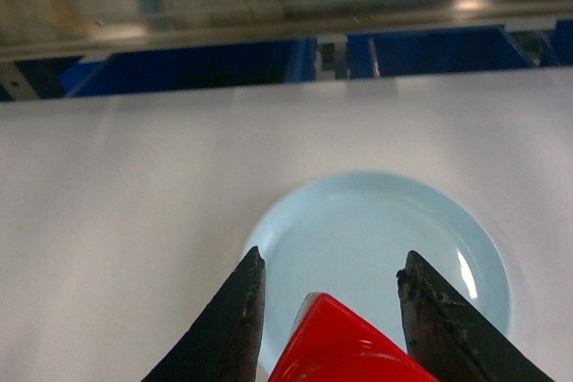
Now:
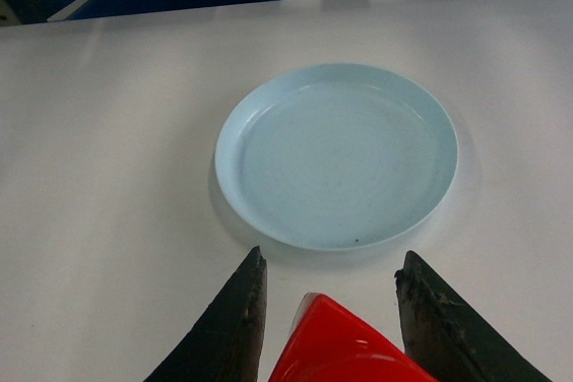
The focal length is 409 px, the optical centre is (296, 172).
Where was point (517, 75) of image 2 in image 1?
[563, 187]
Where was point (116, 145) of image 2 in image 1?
[127, 256]
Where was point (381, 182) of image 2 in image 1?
hidden
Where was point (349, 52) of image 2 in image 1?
[378, 150]
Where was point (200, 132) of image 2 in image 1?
[219, 244]
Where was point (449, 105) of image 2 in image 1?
[491, 222]
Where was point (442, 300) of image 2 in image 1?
on the gripper
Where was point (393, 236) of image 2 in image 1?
out of view
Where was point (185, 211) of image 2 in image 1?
hidden
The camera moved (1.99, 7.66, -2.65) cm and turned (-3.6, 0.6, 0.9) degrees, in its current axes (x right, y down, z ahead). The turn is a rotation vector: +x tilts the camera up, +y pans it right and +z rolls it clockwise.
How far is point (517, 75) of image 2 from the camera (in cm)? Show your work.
Match in image 1: (563, 187)
Lens distortion: small
Corrected for the turn = (563, 187) rotated by (3.6, -0.6, -0.9) degrees = (557, 157)
Disparity in y = 157 - 75 = 82 px
Pixels from centre = 157 - 172 = -15 px
Depth = (focal length * move down - pixels from centre * move ahead) / disparity = (409 * 7.66 - (-15) * (-2.65)) / 82 = (3132.94 - 39.75) / 82 = 3093.19 / 82 = 37.7 cm
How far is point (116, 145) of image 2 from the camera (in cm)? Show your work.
Match in image 1: (127, 256)
Lens distortion: small
Corrected for the turn = (127, 256) rotated by (3.6, -0.6, -0.9) degrees = (125, 232)
Disparity in y = 232 - 145 = 87 px
Pixels from centre = 232 - 172 = 60 px
Depth = (focal length * move down - pixels from centre * move ahead) / disparity = (409 * 7.66 - 60 * (-2.65)) / 87 = (3132.94 - (-159)) / 87 = 3291.94 / 87 = 37.8 cm
